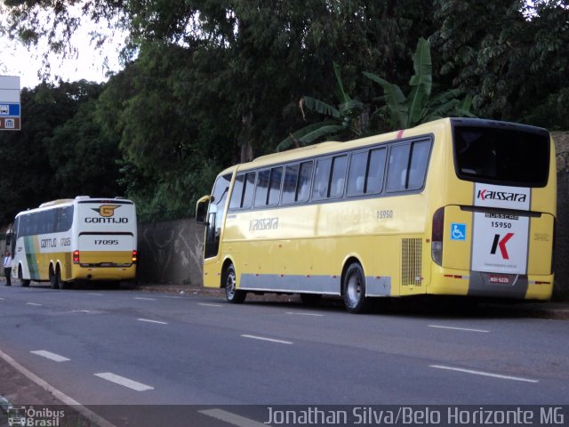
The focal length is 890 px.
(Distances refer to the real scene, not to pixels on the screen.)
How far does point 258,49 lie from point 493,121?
10.4m

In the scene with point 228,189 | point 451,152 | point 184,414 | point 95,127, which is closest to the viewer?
point 184,414

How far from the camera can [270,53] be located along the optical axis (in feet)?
82.2

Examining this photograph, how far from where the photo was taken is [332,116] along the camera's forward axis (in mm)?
24266

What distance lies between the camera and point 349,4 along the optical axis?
2331 centimetres

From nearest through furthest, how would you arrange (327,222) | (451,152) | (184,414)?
(184,414), (451,152), (327,222)

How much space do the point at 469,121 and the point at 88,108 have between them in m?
46.7

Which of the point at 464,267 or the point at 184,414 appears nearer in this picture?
the point at 184,414

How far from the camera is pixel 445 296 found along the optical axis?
16.0 m

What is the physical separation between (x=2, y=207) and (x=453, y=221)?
51055 millimetres

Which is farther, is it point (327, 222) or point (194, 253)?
point (194, 253)

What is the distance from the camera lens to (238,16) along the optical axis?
23359 mm

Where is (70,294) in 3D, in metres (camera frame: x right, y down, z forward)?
(-6.68, 2.54, 27.75)

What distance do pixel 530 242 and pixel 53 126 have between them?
49.4 m

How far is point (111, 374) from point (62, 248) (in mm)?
26710

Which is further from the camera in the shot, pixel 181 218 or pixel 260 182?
pixel 181 218

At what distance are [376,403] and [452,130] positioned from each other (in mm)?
8552

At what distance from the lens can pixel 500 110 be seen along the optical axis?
77.2 feet

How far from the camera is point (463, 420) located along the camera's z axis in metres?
6.83

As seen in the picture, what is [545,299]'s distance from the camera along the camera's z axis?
629 inches

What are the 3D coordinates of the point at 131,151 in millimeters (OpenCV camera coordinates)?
(-5397, -2174, 31266)

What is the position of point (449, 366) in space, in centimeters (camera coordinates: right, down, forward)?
(179, 165, 962)

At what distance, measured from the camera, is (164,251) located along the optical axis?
122 feet
